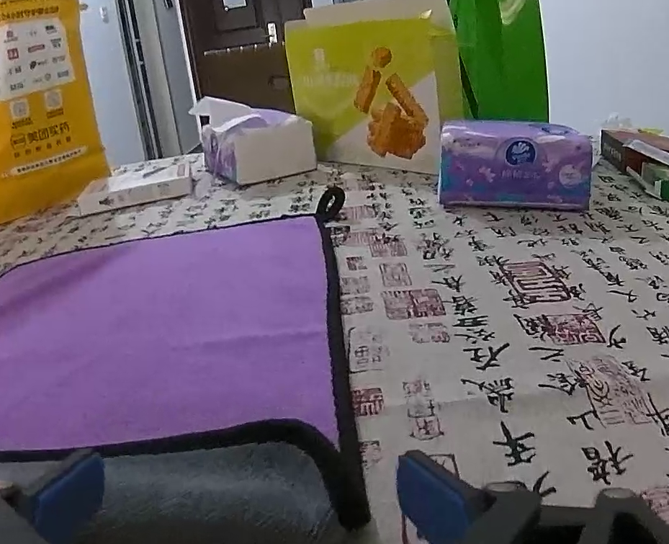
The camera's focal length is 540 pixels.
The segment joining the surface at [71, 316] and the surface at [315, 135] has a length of 0.421 metres.
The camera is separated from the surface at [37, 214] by 0.616 metres.
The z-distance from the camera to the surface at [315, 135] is 0.662 metres.
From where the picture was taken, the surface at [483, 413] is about 0.219 metres away.
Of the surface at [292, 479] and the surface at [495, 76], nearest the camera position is the surface at [292, 479].
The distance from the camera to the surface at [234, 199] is 0.550 metres.
